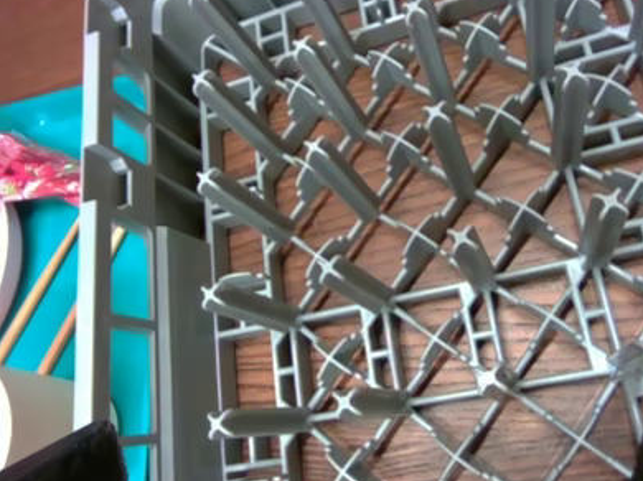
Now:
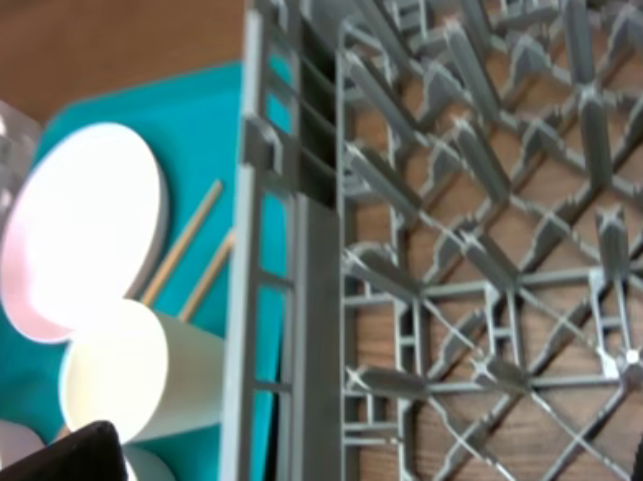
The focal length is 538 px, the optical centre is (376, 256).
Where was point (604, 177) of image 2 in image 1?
[467, 190]
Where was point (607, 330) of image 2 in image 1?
[481, 342]
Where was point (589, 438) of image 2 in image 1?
[469, 453]
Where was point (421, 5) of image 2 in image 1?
[283, 24]
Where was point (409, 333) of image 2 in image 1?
[288, 363]
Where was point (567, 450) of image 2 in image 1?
[449, 468]
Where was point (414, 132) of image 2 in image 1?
[281, 153]
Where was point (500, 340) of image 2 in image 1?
[380, 361]
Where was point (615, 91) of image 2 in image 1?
[473, 106]
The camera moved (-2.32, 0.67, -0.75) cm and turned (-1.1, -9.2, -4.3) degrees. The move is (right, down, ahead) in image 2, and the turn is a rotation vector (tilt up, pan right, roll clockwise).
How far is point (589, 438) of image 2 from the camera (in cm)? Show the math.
Match in image 1: (469, 453)
Lens distortion: small
Without the rotation = (469, 453) rotated by (1.1, 9.2, 4.3) degrees = (545, 459)
Parallax in x = 545 − 589 = -44 px
Pixels from centre = 545 − 376 = 169 px
Depth = (focal length × move right − pixels from centre × move ahead) ÷ parallax = (538 × (-2.32) − 169 × (-0.75)) ÷ (-44) = (-1248.16 − (-126.75)) ÷ (-44) = -1121.41 ÷ (-44) = 25.5 cm
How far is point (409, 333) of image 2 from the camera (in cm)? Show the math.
Match in image 1: (288, 363)
Lens distortion: small
Without the rotation = (288, 363) rotated by (1.1, 9.2, 4.3) degrees = (368, 347)
Parallax in x = 368 − 409 = -41 px
Pixels from centre = 368 − 376 = -8 px
Depth = (focal length × move right − pixels from centre × move ahead) ÷ parallax = (538 × (-2.32) − (-8) × (-0.75)) ÷ (-41) = (-1248.16 − 6) ÷ (-41) = -1254.16 ÷ (-41) = 30.6 cm
